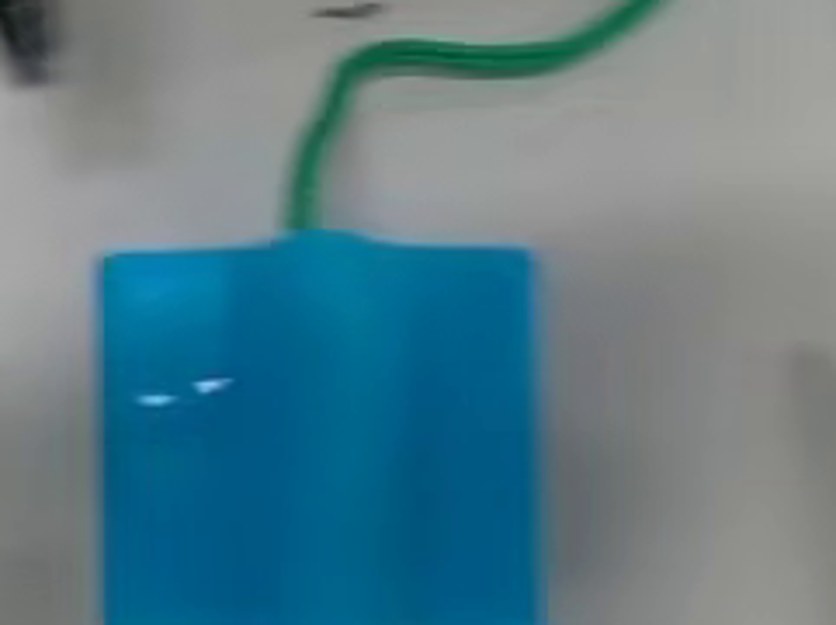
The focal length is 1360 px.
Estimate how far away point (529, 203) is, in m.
0.12
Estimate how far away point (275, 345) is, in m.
0.10
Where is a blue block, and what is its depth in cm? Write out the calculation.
Position in the image: (324, 442)
Edges: (101, 452), (535, 443)
Apparent span = sqrt((535 - 101)**2 + (452 - 443)**2) = 434 px
True span ~ 3.3 cm
Depth = focal length * true span / apparent span = 1360 * 3.3 / 434 = 10.3 cm
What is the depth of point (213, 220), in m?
0.12
